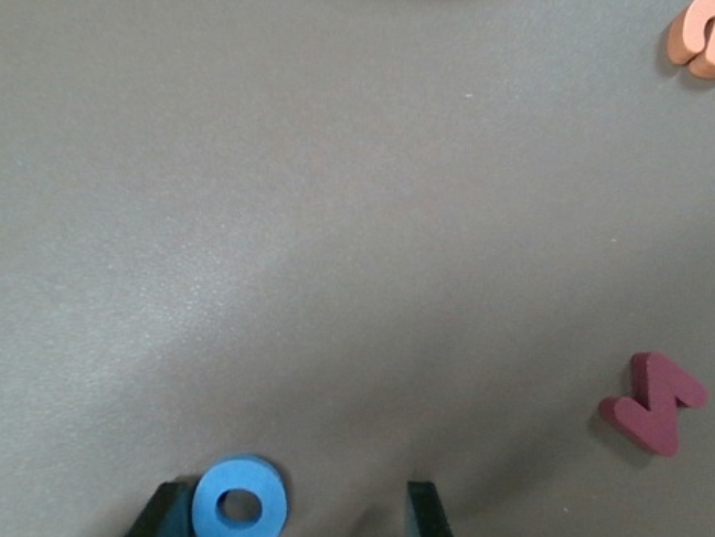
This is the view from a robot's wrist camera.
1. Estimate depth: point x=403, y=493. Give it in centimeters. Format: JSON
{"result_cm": 16.5}
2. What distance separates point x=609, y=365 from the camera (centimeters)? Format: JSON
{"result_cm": 18.0}
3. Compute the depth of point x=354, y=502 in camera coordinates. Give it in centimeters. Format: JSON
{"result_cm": 16.2}
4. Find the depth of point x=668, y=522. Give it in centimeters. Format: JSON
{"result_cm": 17.5}
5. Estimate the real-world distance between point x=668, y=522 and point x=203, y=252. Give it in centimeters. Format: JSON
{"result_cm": 15.8}
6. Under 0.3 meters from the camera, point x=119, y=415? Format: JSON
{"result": true}
